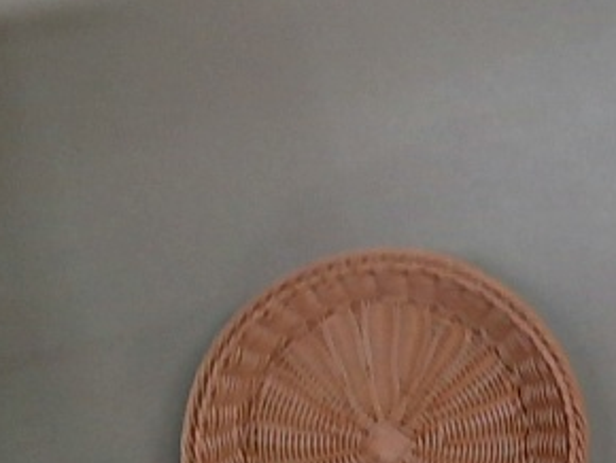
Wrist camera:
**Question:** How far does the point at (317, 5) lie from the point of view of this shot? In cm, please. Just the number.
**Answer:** 66.6

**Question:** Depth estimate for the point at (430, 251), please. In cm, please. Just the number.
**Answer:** 64.5

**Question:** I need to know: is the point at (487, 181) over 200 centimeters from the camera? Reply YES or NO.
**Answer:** NO.

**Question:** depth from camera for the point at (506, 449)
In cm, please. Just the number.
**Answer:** 61.4

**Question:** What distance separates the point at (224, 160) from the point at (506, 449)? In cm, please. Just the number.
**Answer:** 31.3

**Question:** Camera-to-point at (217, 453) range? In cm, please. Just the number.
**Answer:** 61.0

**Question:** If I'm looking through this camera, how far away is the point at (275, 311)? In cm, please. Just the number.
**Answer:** 60.9

